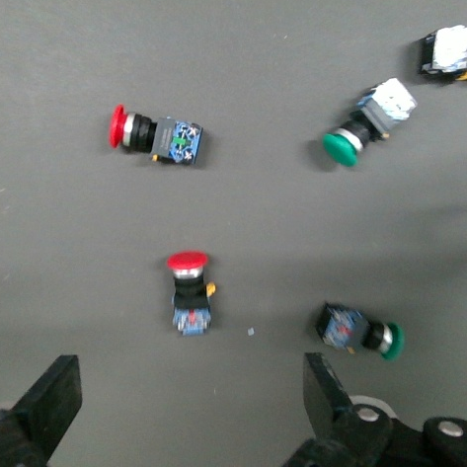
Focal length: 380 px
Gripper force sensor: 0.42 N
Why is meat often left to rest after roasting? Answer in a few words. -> So it keeps its juices
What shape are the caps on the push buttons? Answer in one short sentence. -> The caps are round, like mushroom heads.
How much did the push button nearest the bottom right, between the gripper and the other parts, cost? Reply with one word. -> Unknown
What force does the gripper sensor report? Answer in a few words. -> It reads 0.42 N
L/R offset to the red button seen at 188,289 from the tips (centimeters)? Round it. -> Left by 2 cm
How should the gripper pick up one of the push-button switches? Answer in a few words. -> Grip gently around its body
